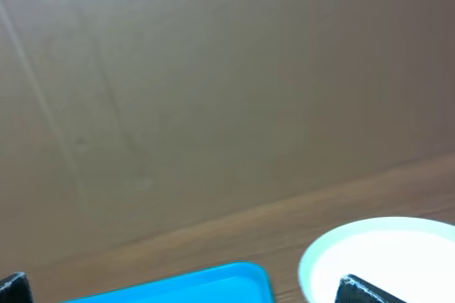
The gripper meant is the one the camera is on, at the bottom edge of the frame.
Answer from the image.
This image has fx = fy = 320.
am i left of the white plate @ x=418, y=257
(Y/N)
=> Y
gripper pushed 30cm where it points... still short of the white plate? (Y/N)
=> N
